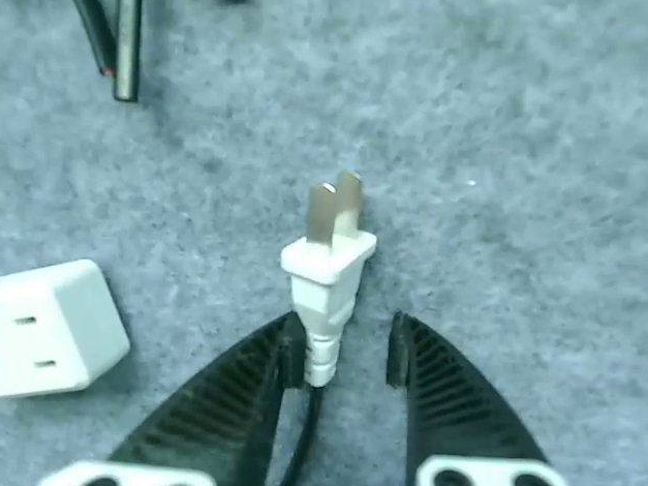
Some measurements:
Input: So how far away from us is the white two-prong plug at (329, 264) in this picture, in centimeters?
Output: 11.5 centimeters
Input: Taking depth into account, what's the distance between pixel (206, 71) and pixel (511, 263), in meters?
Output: 0.096 meters
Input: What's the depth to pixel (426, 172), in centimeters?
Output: 12.2 centimeters
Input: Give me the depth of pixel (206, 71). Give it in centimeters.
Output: 12.4 centimeters
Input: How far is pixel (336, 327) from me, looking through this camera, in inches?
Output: 4.9 inches
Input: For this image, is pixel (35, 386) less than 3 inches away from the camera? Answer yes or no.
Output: no
